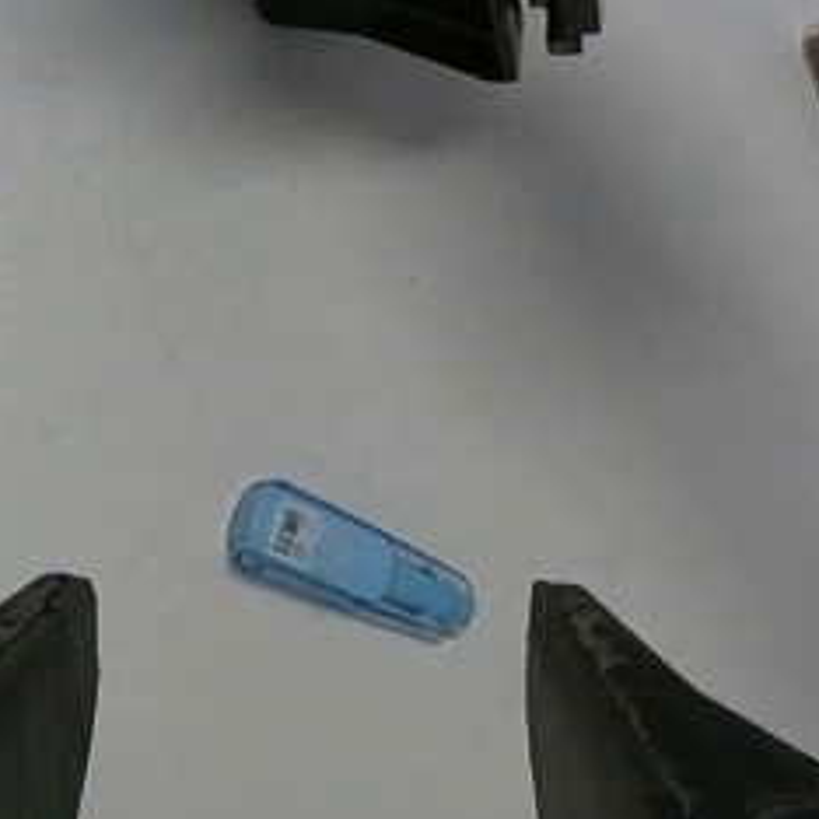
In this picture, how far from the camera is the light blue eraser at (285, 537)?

I'd say 38.0 cm.

